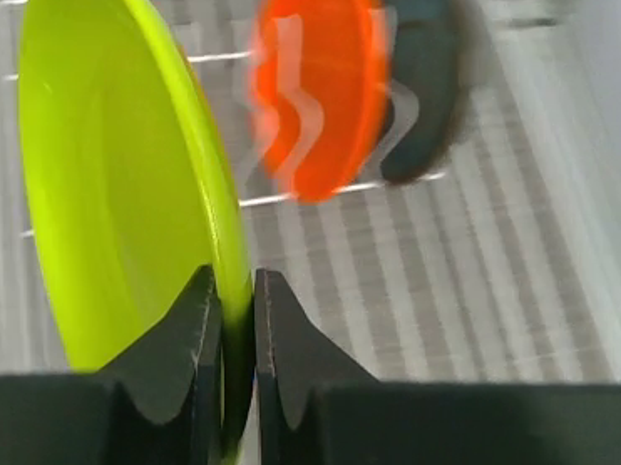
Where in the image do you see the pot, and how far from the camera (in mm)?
Not visible.
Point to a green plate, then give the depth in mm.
(118, 189), 205 millimeters
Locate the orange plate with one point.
(315, 97)
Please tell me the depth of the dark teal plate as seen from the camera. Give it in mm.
407 millimeters.
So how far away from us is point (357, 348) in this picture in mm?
429 millimeters.
